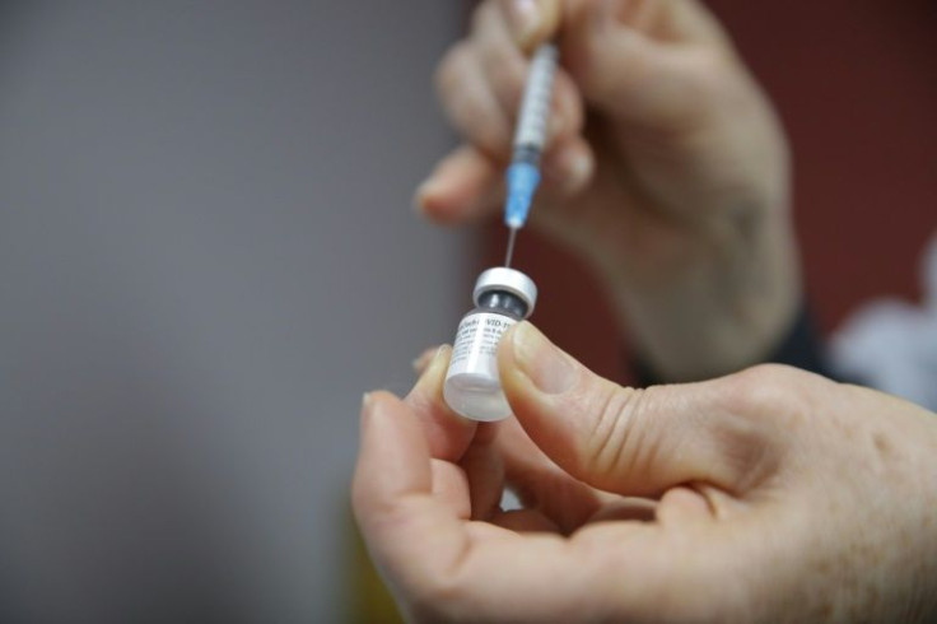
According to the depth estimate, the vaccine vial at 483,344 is 226 millimetres from the camera.
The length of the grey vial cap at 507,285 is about 12 millimetres.
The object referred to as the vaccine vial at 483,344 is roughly 30 millimetres long.
